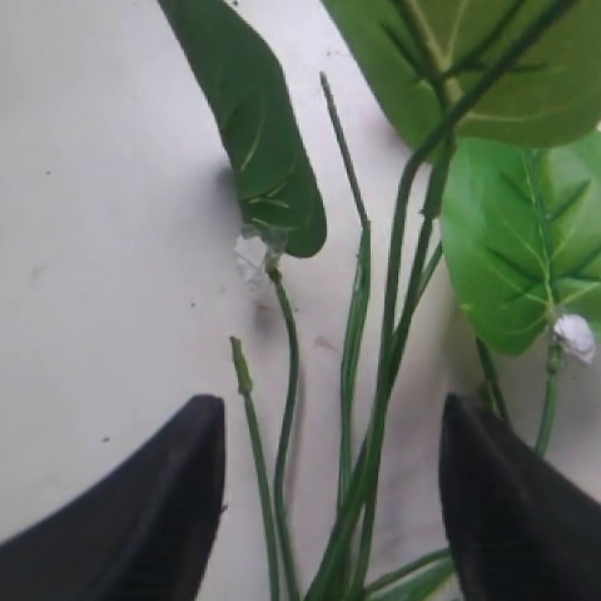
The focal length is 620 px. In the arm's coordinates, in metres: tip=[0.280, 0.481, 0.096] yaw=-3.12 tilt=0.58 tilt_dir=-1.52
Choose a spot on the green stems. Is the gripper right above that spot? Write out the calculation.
Green stems: pixel (372, 412)
Spot straight below the gripper: (336, 426)
Offset right in the picture ≈ 0.013 m
Offset up in the picture ≈ 0.005 m
Picture right, in the arm's axes = (cos(yaw), sin(yaw)) = (cos(-3.12), sin(-3.12)) = (-1.000, -0.022)
Picture up, in the arm's axes = (-sin(yaw), cos(yaw)) = (0.022, -1.000)
Move = offset right × picture right + offset up × picture up = 0.013 × (-1.000, -0.022) + 0.005 × (0.022, -1.000) = (-0.013, -0.005) m
New position = tip + move = (0.280, 0.481) + (-0.013, -0.005) = (0.267, 0.476) m
Length of the move = √((-0.013)² + (-0.005)²) = 0.014 m
Lined up (within 0.02 m)? 0.014 < 0.02, so yes
